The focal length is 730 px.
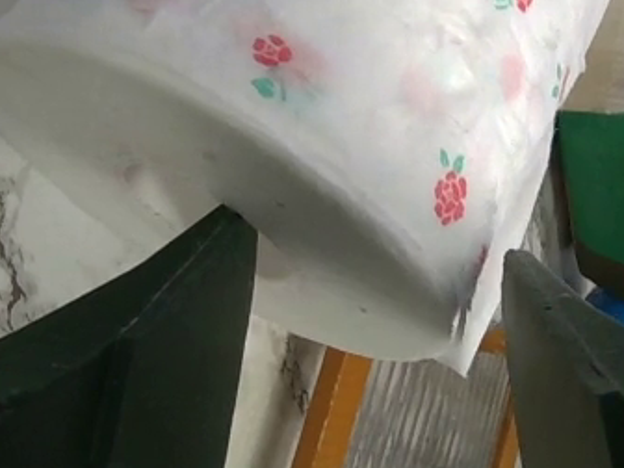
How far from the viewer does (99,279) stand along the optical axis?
203 mm

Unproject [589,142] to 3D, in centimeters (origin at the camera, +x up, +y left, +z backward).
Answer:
(4.8, -14.7, -36.7)

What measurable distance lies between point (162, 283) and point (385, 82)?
0.152 ft

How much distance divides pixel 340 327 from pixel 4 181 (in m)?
0.085

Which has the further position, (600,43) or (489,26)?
(600,43)

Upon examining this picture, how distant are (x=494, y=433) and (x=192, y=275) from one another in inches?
1.91

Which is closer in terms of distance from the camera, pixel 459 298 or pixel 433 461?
pixel 459 298

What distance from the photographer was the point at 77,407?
0.077 metres

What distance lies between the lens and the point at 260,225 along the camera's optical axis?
139 millimetres

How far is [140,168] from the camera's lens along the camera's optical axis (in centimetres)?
14.5

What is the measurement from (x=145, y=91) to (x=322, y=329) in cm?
8.3

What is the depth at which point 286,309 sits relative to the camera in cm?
12.9

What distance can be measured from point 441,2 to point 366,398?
21.6cm

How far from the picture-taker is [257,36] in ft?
0.366

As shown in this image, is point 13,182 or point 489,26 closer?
point 489,26

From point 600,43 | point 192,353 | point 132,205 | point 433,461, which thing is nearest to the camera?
point 192,353

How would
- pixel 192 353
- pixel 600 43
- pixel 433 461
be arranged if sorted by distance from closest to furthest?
1. pixel 192 353
2. pixel 600 43
3. pixel 433 461

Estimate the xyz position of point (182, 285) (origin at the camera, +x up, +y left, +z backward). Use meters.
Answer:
(-0.007, 0.018, -0.107)

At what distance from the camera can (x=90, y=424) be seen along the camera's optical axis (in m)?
0.069

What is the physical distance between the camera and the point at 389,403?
12.76 inches

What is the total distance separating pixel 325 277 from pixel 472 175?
3.8 cm

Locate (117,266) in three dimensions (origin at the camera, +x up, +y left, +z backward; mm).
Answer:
(-8, 52, -206)

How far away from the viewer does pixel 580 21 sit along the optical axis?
14.9cm
